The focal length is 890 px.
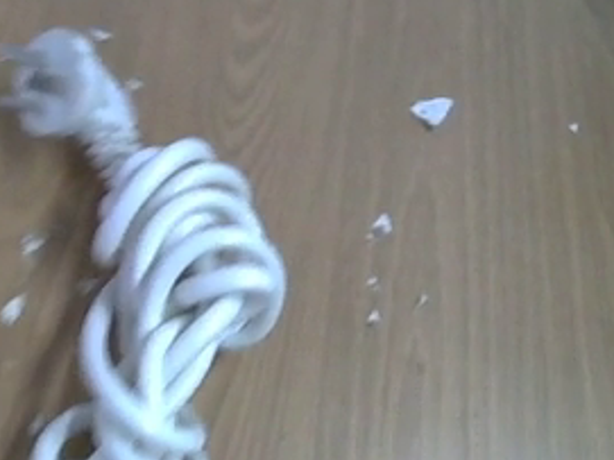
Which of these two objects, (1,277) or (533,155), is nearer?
(1,277)

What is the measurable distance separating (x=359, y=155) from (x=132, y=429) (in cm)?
15.5

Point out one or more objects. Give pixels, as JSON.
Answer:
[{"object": "knotted white cable", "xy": [155, 356]}]

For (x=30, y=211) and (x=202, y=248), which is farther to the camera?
(x=30, y=211)

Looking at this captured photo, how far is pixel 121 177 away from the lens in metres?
0.267

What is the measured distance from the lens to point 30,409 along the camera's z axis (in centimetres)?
25.8

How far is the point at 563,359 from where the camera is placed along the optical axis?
0.319 metres

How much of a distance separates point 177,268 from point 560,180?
175 mm

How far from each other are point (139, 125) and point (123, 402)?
128 mm

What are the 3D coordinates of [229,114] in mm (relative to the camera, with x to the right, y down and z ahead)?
(-29, -43, 335)

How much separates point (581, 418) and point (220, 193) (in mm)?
143

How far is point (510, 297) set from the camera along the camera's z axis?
326 mm

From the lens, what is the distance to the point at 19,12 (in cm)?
33.5

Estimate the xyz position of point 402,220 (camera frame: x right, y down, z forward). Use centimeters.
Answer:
(3.3, -0.3, 33.0)

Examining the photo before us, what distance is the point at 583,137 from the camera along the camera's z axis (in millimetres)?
375

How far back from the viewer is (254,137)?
13.10 inches

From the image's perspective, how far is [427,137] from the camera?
1.162 ft

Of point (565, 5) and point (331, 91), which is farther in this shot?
point (565, 5)
